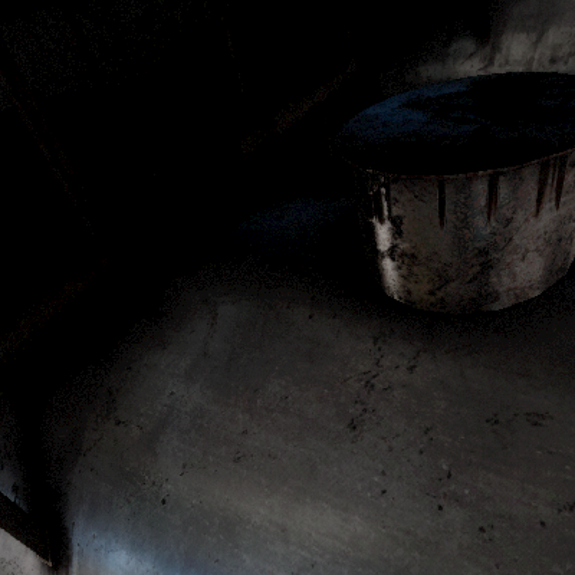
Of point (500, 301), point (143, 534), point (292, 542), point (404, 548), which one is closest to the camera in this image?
point (404, 548)

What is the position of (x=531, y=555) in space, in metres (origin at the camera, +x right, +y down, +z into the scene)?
(0.58, 0.64, 1.00)

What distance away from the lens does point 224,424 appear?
5.00ft

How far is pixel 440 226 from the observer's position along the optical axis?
1.27 meters

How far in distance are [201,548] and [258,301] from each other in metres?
0.88

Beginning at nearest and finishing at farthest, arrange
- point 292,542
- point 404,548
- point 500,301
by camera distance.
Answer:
point 404,548
point 292,542
point 500,301

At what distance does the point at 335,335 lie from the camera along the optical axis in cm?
153

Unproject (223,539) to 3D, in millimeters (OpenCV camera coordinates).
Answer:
(-202, 802, 1382)

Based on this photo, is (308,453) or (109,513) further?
(109,513)

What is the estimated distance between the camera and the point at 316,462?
1330 mm

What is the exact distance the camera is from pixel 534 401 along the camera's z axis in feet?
3.84

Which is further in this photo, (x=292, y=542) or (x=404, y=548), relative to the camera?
(x=292, y=542)

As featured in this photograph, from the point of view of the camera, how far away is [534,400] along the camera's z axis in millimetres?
1173

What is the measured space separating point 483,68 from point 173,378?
6.91m

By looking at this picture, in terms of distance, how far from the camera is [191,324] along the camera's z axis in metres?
1.82

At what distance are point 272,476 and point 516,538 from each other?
2.26 feet

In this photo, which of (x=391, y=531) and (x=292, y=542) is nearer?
(x=391, y=531)

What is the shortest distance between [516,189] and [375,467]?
83 centimetres

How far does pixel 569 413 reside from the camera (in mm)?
1122

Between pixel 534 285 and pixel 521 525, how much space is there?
26.8 inches

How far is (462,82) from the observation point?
1.67 m

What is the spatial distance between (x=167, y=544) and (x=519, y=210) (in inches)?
58.7

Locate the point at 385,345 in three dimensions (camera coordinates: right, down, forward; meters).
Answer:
(0.31, 0.19, 1.44)
